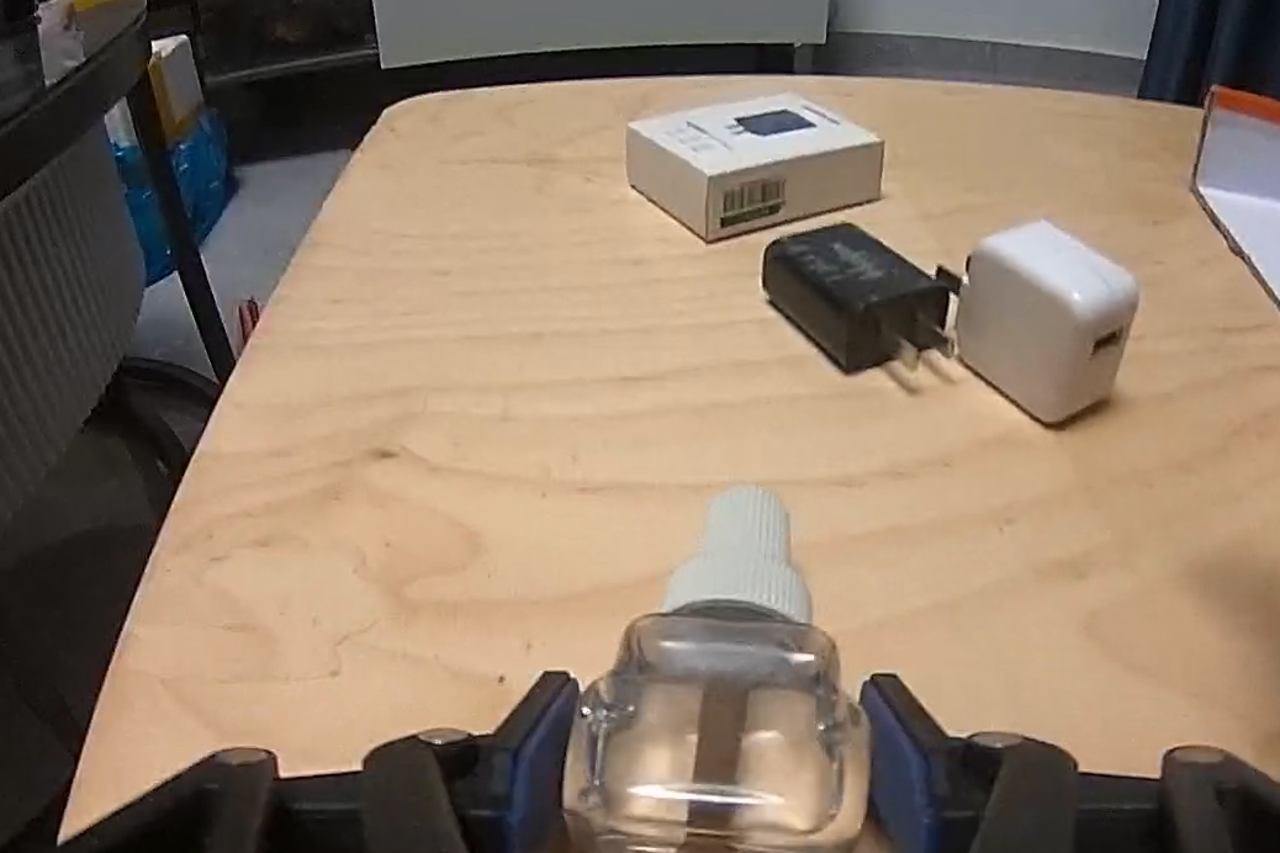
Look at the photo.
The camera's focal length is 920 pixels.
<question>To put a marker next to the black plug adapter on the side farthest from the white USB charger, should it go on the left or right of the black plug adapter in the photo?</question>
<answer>left</answer>
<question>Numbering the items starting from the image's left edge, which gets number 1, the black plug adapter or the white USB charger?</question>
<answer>the black plug adapter</answer>
